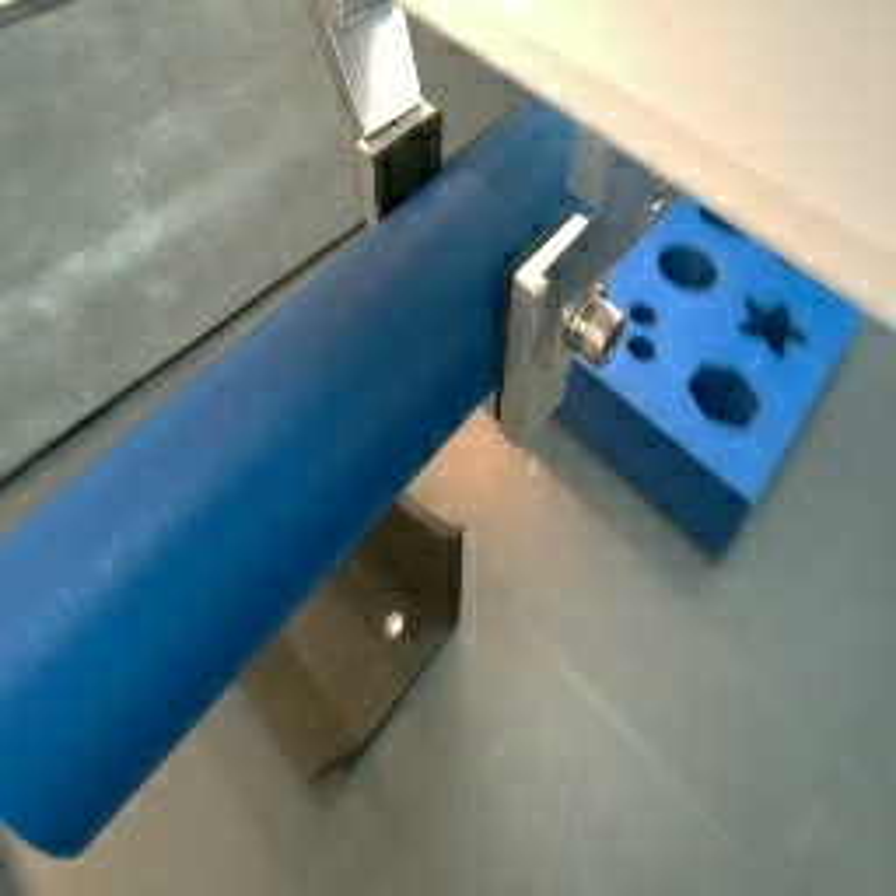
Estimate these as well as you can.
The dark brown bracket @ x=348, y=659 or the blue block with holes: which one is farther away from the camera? the blue block with holes
